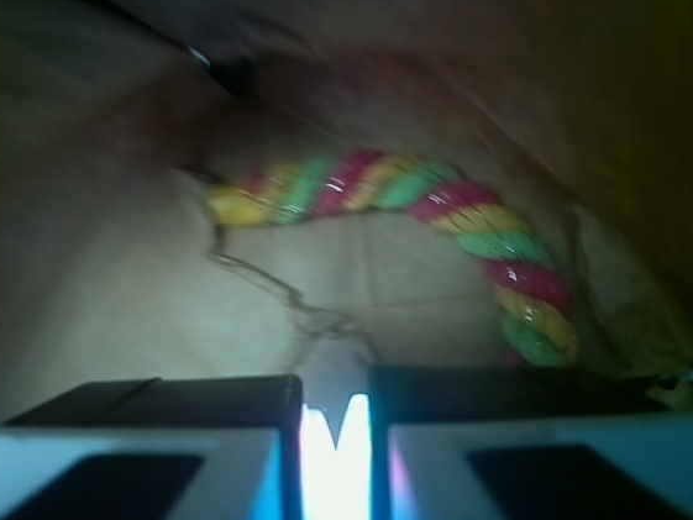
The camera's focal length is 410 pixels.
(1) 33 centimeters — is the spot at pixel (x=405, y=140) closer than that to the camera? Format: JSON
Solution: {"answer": true}
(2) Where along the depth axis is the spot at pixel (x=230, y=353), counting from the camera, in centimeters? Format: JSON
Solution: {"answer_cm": 13.5}
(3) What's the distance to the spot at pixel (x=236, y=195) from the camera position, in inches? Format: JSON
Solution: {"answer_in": 5.1}
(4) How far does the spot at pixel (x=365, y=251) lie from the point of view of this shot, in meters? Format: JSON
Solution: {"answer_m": 0.137}
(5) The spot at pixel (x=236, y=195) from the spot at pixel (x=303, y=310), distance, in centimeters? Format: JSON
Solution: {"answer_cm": 4.3}
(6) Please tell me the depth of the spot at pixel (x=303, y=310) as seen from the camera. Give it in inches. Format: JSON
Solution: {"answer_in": 5.3}
